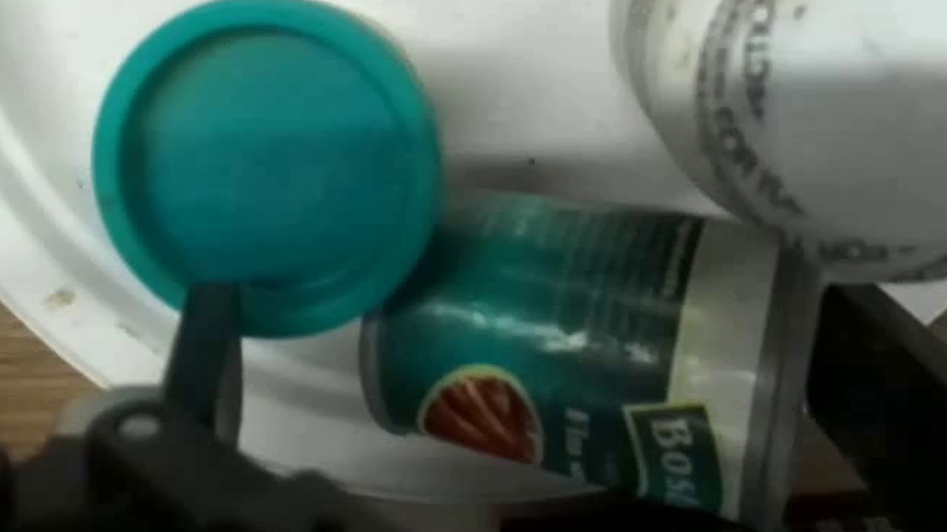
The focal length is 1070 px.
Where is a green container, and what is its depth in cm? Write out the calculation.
Location: (588, 342)
Endpoints: (559, 472), (628, 209)
Span in the image = √((628 - 559)² + (472 - 209)²) = 272 px
Real span ≈ 4.2 cm
Distance = focal length × real span / span in the image = 1070 × 4.2 / 272 = 16.5 cm
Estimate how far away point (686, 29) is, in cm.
12.5
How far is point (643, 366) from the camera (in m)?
0.151
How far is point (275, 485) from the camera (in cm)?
9.7
